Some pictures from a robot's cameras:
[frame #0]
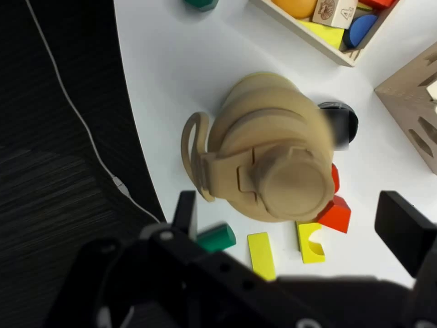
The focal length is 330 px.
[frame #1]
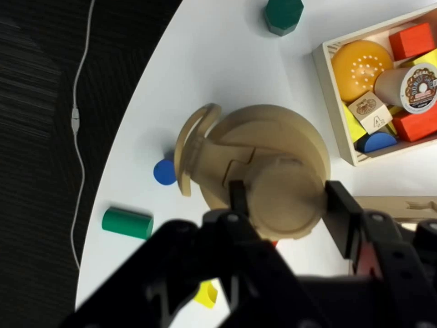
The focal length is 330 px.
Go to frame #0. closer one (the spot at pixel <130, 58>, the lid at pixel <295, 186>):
The lid at pixel <295, 186>
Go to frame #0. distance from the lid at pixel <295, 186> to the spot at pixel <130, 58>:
30 cm
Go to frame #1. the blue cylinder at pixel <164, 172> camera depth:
37 cm
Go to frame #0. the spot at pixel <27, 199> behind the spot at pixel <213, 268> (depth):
110 cm
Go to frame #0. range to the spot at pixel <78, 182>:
116 cm
